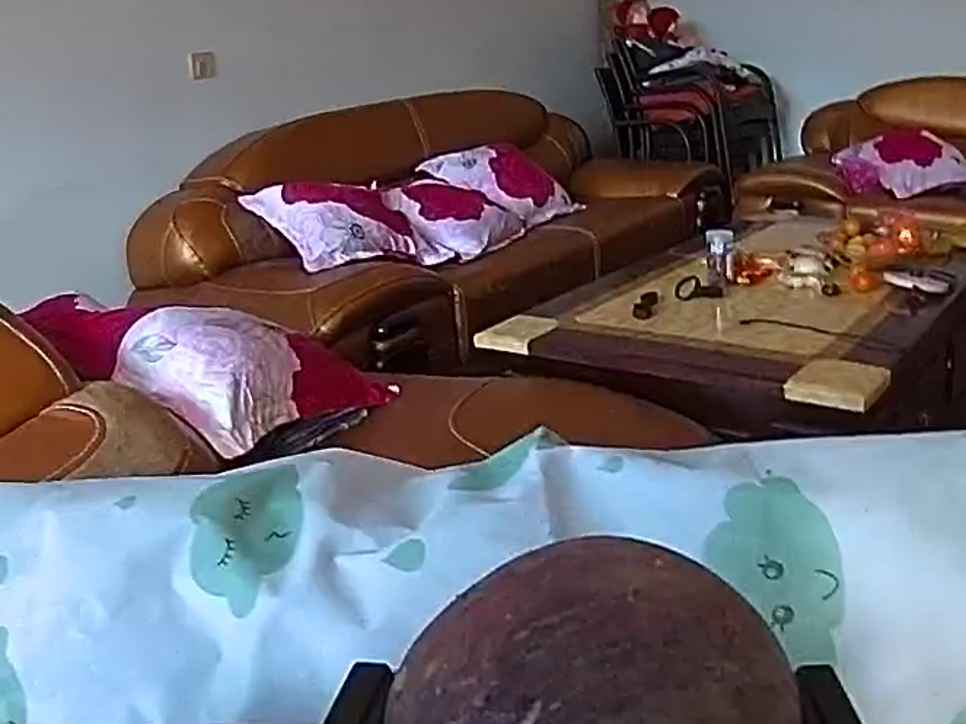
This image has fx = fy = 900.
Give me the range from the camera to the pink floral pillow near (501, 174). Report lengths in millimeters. 2997 mm
